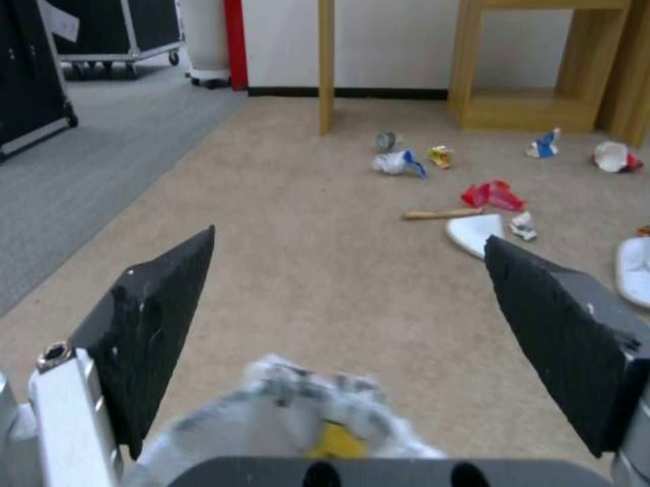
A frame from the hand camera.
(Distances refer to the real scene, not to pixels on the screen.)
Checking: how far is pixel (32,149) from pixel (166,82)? 4.1 ft
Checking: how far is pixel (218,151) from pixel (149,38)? 6.2 ft
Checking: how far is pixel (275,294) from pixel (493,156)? 3.3 ft
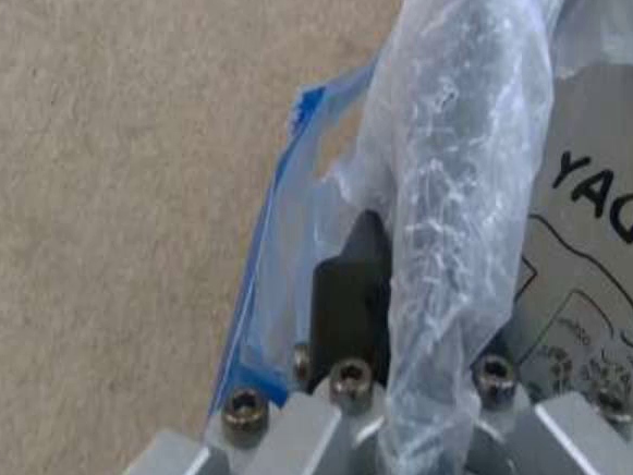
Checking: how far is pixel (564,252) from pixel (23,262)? 1.1 ft
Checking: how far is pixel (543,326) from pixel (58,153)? 1.1 ft
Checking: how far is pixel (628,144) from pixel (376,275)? 0.4 ft
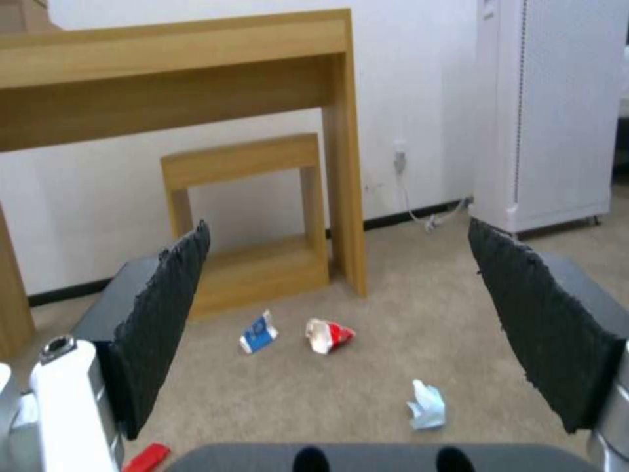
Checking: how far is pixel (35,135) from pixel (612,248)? 7.6 ft
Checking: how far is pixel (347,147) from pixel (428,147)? 3.1 ft
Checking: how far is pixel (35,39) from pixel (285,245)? 3.4 ft
